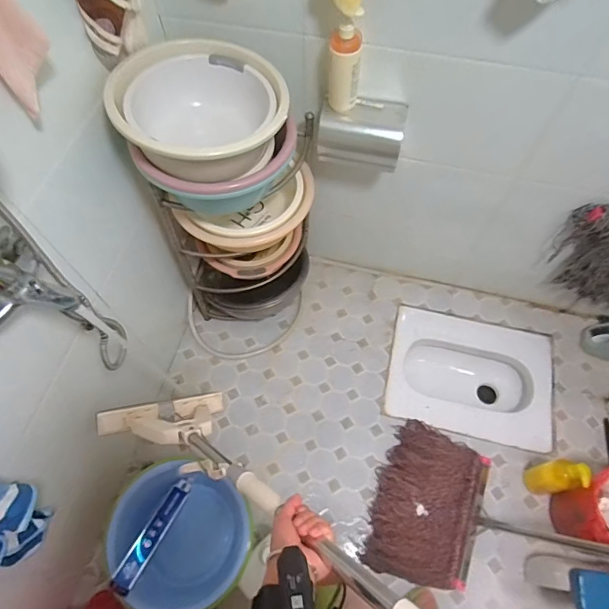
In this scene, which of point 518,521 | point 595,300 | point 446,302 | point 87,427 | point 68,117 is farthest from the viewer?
point 446,302

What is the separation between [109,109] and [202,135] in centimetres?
21.7

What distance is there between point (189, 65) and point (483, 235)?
39.81 inches

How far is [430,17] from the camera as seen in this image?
2.986 feet

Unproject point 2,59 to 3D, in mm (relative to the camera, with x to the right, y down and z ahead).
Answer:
(-425, -345, 605)

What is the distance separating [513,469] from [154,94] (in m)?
1.414

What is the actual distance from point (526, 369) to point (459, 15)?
3.609 ft

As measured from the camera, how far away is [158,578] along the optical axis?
3.122 ft

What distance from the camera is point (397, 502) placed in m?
1.255

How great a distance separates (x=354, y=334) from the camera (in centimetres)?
153.5

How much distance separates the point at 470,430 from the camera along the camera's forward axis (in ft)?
4.566

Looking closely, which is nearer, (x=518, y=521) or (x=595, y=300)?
(x=518, y=521)

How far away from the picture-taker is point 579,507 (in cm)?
110.9

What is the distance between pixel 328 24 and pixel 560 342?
127.6 centimetres

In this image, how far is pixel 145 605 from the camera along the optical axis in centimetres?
91.7

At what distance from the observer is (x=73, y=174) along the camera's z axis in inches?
33.03

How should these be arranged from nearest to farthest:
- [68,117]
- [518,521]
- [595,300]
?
[68,117], [518,521], [595,300]

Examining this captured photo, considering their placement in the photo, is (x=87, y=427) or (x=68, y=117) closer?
(x=68, y=117)

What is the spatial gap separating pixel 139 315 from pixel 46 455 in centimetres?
39.6

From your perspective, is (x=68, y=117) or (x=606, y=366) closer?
(x=68, y=117)

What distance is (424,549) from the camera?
3.914 ft

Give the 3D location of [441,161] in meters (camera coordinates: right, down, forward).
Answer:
(0.387, -0.405, 1.215)

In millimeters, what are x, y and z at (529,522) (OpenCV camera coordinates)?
(641, 621, 1226)
